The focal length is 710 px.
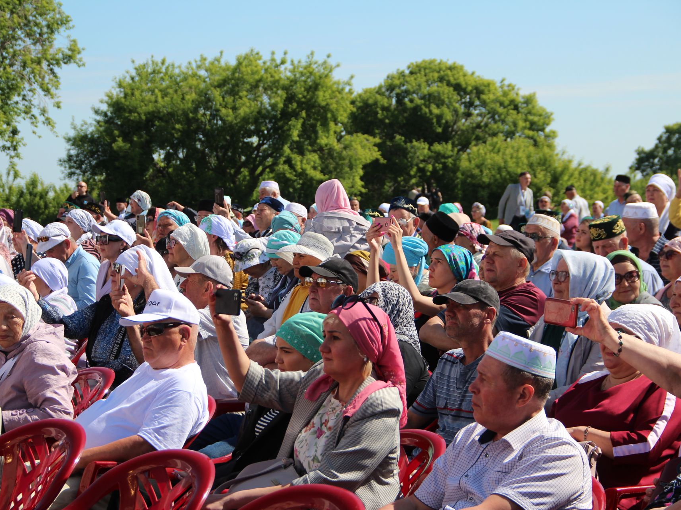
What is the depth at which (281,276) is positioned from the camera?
20.7 ft

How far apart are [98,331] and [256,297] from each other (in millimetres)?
1236

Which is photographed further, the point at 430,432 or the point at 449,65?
the point at 449,65

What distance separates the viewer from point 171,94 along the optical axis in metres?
29.5

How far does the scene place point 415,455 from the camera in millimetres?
3216

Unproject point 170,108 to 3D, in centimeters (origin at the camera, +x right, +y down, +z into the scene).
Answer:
(-687, -592, 2889)

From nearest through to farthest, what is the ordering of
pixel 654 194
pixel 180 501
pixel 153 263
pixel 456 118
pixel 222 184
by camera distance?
pixel 180 501 < pixel 153 263 < pixel 654 194 < pixel 222 184 < pixel 456 118

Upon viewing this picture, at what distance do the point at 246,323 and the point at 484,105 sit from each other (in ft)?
150

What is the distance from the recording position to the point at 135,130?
28715 mm

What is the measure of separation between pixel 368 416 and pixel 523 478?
0.67 m

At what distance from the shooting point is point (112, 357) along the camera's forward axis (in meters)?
4.89

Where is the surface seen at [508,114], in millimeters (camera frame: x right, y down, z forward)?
(11435, -9527, 48548)

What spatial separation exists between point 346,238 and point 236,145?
2369cm

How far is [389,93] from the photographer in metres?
47.8

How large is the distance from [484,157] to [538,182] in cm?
666

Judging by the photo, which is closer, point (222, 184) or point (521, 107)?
point (222, 184)

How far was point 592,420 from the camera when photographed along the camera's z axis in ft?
10.7

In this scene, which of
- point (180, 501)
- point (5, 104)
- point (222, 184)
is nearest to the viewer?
point (180, 501)

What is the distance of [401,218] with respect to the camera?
8480 mm

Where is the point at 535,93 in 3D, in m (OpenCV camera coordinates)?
(13.70, -11.36, 50.31)

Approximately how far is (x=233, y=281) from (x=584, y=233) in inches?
128

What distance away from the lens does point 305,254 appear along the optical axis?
17.7 ft
